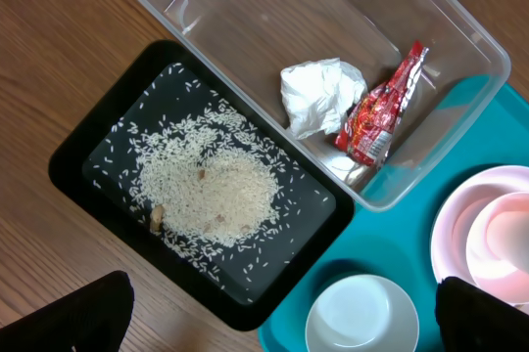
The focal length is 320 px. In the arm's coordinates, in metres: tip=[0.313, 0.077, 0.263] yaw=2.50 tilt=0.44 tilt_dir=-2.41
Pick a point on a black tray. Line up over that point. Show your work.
Black tray: pixel (79, 155)
Spot straight below the gripper: (264, 200)
Error right in the picture ~ -0.198 m
Error up in the picture ~ 0.049 m
Picture right, in the arm's axes = (cos(yaw), sin(yaw)) = (cos(2.50), sin(2.50)) = (-0.801, 0.598)
Picture up, in the arm's axes = (-sin(yaw), cos(yaw)) = (-0.598, -0.801)
Move = error right * picture right + error up * picture up = -0.198 * (-0.801, 0.598) + 0.049 * (-0.598, -0.801) = (0.129, -0.158) m
New position = tip + move = (0.313, 0.077) + (0.129, -0.158) = (0.442, -0.081) m
Length of the move = sqrt(0.129**2 + (-0.158)**2) = 0.204 m
Lined up before the move (within 0.02 m)? 0.204 >= 0.02, so no
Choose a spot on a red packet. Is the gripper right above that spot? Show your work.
Red packet: pixel (383, 111)
Spot straight below the gripper: (264, 200)
Error right in the picture ~ 0.125 m
Error up in the picture ~ 0.098 m
Picture right, in the arm's axes = (cos(yaw), sin(yaw)) = (cos(2.50), sin(2.50)) = (-0.801, 0.598)
Picture up, in the arm's axes = (-sin(yaw), cos(yaw)) = (-0.598, -0.801)
Move = error right * picture right + error up * picture up = 0.125 * (-0.801, 0.598) + 0.098 * (-0.598, -0.801) = (-0.159, -0.004) m
New position = tip + move = (0.313, 0.077) + (-0.159, -0.004) = (0.154, 0.073) m
Length of the move = sqrt((-0.159)**2 + (-0.004)**2) = 0.159 m
Lined up (within 0.02 m)? 0.159 >= 0.02, so no
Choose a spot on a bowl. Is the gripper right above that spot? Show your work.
Bowl: pixel (361, 315)
Spot straight below the gripper: (264, 200)
Error right in the picture ~ 0.114 m
Error up in the picture ~ -0.134 m
Picture right, in the arm's axes = (cos(yaw), sin(yaw)) = (cos(2.50), sin(2.50)) = (-0.801, 0.598)
Picture up, in the arm's axes = (-sin(yaw), cos(yaw)) = (-0.598, -0.801)
Move = error right * picture right + error up * picture up = 0.114 * (-0.801, 0.598) + (-0.134) * (-0.598, -0.801) = (-0.011, 0.176) m
New position = tip + move = (0.313, 0.077) + (-0.011, 0.176) = (0.302, 0.253) m
Length of the move = sqrt((-0.011)**2 + 0.176**2) = 0.176 m
Lined up (within 0.02 m)? 0.176 >= 0.02, so no
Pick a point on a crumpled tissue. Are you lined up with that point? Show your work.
Crumpled tissue: pixel (314, 93)
Spot straight below the gripper: (264, 200)
Error right in the picture ~ 0.048 m
Error up in the picture ~ 0.112 m
Picture right, in the arm's axes = (cos(yaw), sin(yaw)) = (cos(2.50), sin(2.50)) = (-0.801, 0.598)
Picture up, in the arm's axes = (-sin(yaw), cos(yaw)) = (-0.598, -0.801)
Move = error right * picture right + error up * picture up = 0.048 * (-0.801, 0.598) + 0.112 * (-0.598, -0.801) = (-0.105, -0.061) m
New position = tip + move = (0.313, 0.077) + (-0.105, -0.061) = (0.208, 0.016) m
Length of the move = sqrt((-0.105)**2 + (-0.061)**2) = 0.121 m
Lined up (within 0.02 m)? 0.121 >= 0.02, so no
